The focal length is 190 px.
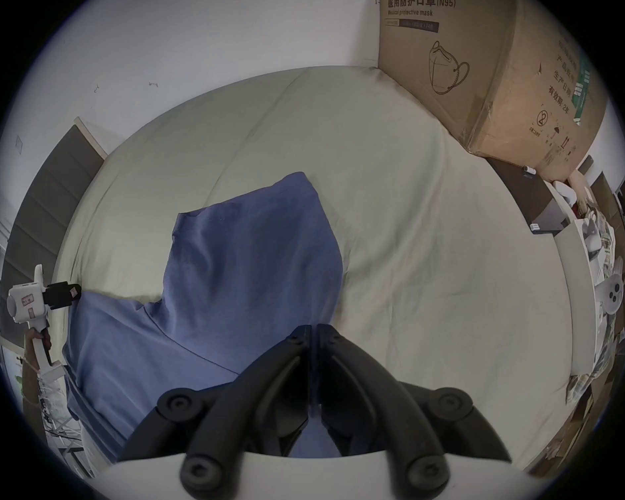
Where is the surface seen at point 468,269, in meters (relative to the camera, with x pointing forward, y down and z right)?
(0.145, 0.020, 0.155)

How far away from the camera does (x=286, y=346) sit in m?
0.081

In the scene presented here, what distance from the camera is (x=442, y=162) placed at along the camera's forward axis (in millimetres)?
208

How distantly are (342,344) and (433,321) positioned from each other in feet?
0.340

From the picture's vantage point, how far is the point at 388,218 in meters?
0.175

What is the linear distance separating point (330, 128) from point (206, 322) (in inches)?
11.89

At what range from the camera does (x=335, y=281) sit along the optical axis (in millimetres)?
153

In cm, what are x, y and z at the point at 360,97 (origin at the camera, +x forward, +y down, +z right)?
(30.7, -32.5, 10.2)

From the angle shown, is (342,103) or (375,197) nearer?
(375,197)

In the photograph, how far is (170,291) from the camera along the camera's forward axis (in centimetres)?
15.5

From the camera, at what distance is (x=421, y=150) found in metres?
0.219

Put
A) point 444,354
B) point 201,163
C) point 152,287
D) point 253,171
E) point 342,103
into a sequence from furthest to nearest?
point 342,103, point 201,163, point 253,171, point 152,287, point 444,354

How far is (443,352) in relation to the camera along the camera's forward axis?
4.67 inches

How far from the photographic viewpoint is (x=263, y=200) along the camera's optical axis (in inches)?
7.59

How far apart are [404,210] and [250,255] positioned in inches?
6.26

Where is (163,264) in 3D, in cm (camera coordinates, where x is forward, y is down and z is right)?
(17.7, 1.7, -17.6)

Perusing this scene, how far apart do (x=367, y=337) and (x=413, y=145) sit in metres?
0.263

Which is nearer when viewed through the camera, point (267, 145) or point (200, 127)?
point (267, 145)

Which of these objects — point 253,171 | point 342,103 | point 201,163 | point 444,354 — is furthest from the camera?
point 342,103

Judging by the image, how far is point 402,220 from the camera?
0.173 metres

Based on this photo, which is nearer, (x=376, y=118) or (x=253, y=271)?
(x=253, y=271)

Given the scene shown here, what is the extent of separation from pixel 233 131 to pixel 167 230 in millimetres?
214

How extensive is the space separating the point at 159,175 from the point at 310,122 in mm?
294
